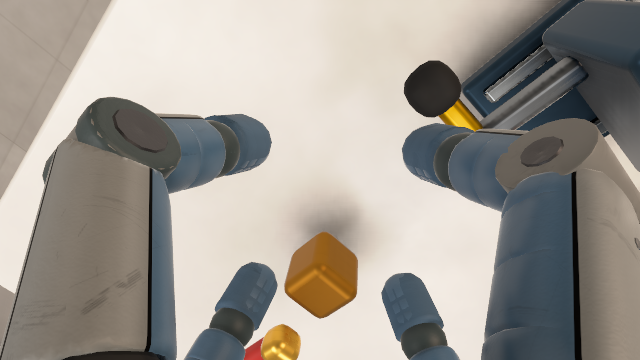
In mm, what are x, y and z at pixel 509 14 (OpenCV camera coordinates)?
(135, -117, 252)

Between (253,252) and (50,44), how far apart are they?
1303 millimetres

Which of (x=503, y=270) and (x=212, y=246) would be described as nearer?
(x=503, y=270)

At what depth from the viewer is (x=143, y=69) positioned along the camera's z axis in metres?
0.300

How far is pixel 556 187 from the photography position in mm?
66

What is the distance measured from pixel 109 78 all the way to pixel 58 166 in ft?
0.942

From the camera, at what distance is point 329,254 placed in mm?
295

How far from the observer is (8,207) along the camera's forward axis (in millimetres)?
392

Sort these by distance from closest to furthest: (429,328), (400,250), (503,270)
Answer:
(503,270) → (429,328) → (400,250)

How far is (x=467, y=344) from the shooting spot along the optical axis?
41.6 cm

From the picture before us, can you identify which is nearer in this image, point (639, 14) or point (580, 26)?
point (639, 14)

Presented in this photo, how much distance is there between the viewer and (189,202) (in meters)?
0.362

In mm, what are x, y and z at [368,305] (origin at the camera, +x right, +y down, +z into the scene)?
(55, 142, 404)

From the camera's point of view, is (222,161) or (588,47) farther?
(588,47)

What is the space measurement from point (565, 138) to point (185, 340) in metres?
0.508

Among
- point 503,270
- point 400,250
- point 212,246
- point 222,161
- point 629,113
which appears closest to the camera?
point 503,270

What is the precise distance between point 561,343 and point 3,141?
6.238ft

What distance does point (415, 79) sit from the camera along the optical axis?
178 millimetres

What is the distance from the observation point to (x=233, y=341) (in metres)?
0.141

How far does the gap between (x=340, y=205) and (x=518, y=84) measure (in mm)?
178

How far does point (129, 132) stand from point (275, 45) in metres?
0.226

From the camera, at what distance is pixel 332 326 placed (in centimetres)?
42.7

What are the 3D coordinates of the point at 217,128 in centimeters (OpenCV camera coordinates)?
(-3.2, -1.6, 11.1)
